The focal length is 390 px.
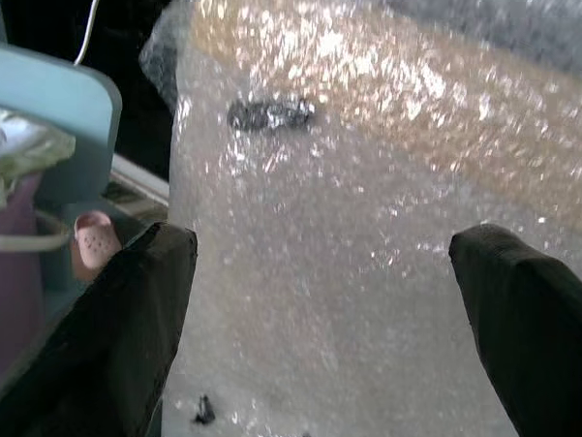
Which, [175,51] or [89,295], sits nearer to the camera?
[89,295]

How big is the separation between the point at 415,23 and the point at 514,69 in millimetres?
46

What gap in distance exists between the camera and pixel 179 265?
3.57 inches

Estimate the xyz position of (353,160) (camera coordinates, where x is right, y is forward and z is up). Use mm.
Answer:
(32, 198, 29)

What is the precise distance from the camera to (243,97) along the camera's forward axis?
222 mm

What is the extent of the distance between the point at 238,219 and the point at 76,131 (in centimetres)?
33.3

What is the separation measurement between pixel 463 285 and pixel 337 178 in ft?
0.372

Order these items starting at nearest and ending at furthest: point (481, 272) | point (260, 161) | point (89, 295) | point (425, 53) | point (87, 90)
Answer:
1. point (89, 295)
2. point (481, 272)
3. point (425, 53)
4. point (260, 161)
5. point (87, 90)

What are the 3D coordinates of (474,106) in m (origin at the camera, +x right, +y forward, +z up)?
(0.077, 0.165, 0.048)

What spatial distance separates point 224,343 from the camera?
28.1 centimetres

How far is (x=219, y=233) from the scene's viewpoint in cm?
25.9

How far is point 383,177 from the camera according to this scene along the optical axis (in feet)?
0.631

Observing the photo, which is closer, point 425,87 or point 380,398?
point 425,87

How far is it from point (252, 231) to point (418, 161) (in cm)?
10.8

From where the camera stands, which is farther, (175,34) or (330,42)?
(175,34)

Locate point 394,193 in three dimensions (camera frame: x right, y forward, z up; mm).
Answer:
(50, 192, 12)

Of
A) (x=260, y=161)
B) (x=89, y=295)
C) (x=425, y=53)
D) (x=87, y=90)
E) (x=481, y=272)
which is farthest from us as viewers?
(x=87, y=90)

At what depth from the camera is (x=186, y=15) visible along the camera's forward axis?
0.239 metres

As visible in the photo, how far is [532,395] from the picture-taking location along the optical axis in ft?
0.234

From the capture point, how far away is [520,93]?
157 millimetres

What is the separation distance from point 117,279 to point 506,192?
159 mm

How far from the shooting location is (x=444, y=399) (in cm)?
21.2

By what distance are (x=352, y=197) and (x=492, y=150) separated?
0.223 feet
